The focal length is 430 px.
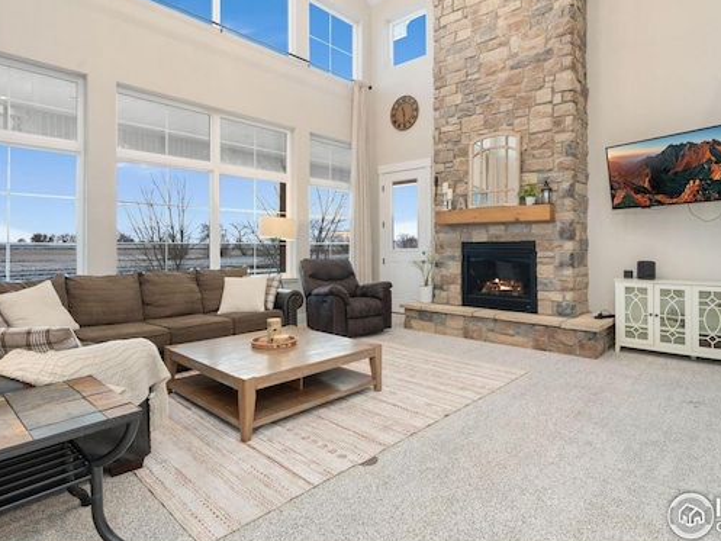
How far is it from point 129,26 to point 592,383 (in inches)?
213

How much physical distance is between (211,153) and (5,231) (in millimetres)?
2131

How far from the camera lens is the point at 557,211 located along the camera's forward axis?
14.4 ft

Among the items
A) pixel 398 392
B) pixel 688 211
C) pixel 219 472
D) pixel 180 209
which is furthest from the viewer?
pixel 180 209

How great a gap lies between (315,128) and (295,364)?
442 cm

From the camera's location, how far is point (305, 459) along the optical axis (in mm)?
2168

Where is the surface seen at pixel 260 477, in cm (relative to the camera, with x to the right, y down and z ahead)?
(-44, 93, 201)

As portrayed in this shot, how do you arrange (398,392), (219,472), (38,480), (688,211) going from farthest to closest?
(688,211) > (398,392) > (219,472) > (38,480)

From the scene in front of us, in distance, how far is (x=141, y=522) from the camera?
170 centimetres

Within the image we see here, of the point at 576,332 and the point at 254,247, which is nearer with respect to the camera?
the point at 576,332

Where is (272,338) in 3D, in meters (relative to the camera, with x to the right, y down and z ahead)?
(-0.60, 0.47, 3.04)

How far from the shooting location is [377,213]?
694 cm

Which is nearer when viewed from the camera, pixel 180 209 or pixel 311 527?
pixel 311 527

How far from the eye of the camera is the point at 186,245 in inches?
200

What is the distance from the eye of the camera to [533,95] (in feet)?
14.9

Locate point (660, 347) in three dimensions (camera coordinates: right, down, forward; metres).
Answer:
(2.76, 0.70, 3.88)

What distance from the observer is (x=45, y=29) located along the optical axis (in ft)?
13.0

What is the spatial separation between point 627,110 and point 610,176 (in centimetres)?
77

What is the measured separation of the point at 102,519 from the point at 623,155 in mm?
4721

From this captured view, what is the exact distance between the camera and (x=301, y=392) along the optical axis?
2.90 meters

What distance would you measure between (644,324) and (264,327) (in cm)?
362

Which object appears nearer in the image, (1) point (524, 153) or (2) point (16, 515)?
(2) point (16, 515)

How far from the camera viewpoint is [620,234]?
4.42 m
